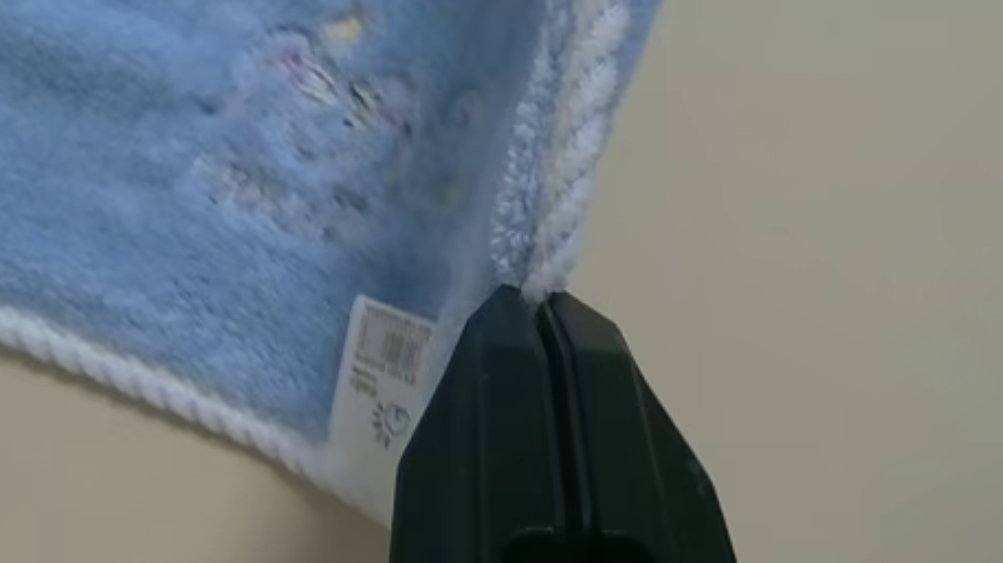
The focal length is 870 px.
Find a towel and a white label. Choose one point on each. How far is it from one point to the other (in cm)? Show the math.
Towel: at (218, 51), depth ≈ 18.2 cm
White label: at (379, 399), depth ≈ 17.4 cm
Difference in the image plane ≈ 8.0 cm
Depth difference = 18.2 - 17.4 = 0.8 cm
Straight-line distance = √(difference in the image plane² + depth difference²) = √(8.0² + 0.8²) = 8.0 cm
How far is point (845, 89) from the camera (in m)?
0.195
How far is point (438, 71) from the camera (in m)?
0.186
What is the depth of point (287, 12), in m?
0.185
